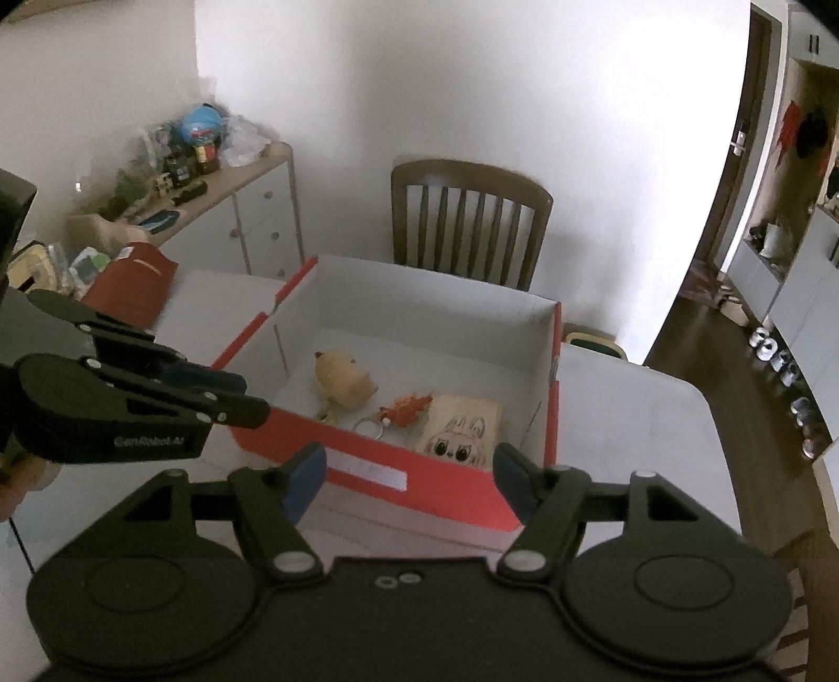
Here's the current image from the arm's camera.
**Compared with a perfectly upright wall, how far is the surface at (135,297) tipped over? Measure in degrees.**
54 deg

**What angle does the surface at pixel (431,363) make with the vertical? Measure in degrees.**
89 deg

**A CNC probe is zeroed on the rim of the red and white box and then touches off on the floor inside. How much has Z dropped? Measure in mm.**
102 mm

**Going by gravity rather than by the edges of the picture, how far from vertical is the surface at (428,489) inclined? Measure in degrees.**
3 deg

